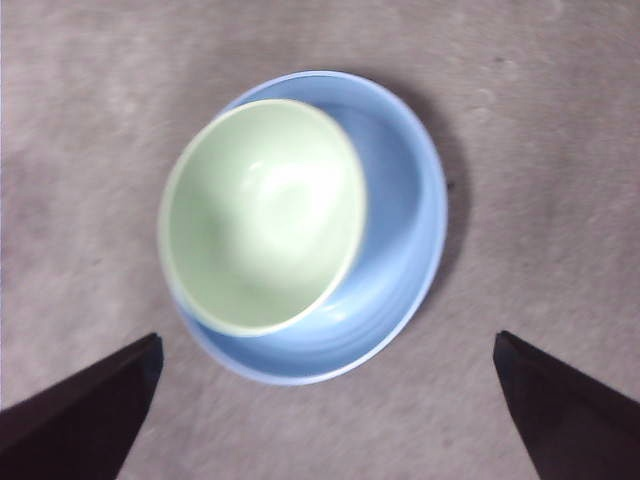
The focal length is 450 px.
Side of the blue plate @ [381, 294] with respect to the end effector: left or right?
right

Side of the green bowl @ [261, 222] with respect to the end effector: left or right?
left

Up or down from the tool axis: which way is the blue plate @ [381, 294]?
down

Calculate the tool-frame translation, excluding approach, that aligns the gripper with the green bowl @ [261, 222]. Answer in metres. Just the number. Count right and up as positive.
(-0.048, -0.033)

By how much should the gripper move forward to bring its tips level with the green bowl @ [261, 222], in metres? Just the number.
0.199

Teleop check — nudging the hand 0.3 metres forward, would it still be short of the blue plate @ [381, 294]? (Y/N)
N

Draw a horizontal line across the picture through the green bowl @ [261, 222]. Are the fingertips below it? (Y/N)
Y

